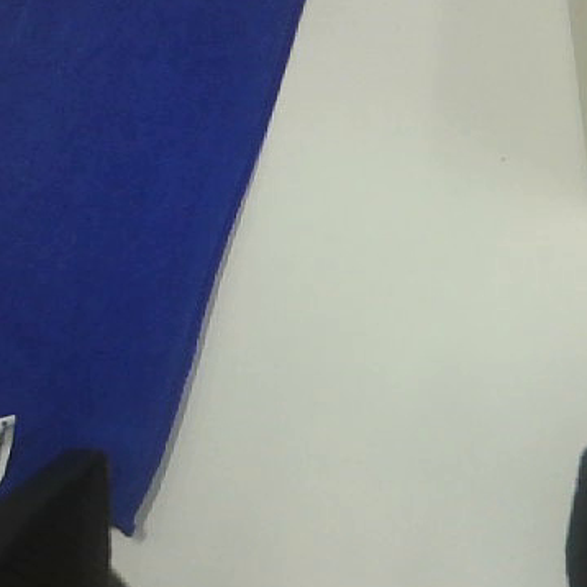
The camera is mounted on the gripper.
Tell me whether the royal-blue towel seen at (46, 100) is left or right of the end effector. Left
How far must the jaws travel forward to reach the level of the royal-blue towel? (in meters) Around 0.370 m
